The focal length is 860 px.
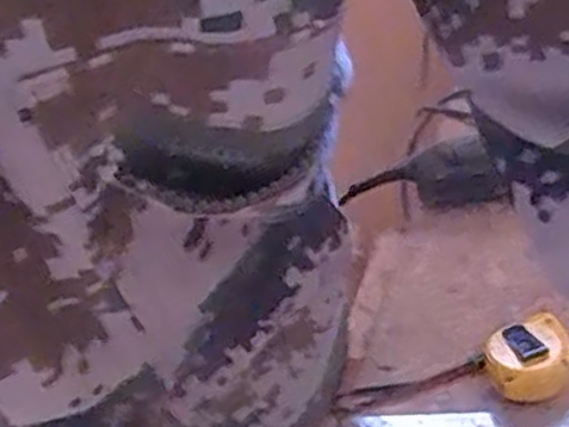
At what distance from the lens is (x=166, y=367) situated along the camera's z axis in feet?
1.259

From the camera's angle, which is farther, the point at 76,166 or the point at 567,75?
the point at 567,75

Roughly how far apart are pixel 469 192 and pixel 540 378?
0.769ft

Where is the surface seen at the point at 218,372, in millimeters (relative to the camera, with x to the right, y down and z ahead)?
(-33, 81, 431)

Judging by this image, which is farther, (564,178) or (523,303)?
(523,303)

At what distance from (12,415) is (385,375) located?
0.402 meters

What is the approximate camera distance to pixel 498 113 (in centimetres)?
25.7

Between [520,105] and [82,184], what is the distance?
128 millimetres

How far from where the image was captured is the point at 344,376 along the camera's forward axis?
624 millimetres

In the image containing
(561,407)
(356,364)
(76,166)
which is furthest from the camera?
(356,364)

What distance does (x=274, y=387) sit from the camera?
1.585 ft

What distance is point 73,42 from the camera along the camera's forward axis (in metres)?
0.175

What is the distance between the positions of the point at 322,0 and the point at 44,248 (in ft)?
0.350

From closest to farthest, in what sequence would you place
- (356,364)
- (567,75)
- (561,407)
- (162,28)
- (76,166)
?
(162,28), (76,166), (567,75), (561,407), (356,364)

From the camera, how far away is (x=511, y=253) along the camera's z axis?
71.0cm

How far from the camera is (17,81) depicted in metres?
0.179

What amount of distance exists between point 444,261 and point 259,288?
0.326 meters

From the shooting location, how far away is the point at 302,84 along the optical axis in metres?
0.204

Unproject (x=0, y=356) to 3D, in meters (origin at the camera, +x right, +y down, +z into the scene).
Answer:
(-0.080, 0.040, 0.239)

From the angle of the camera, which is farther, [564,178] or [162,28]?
[564,178]

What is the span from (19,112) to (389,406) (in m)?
0.453

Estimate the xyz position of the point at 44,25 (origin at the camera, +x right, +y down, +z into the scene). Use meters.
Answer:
(-0.047, -0.036, 0.170)

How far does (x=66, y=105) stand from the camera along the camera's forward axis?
19.0 centimetres
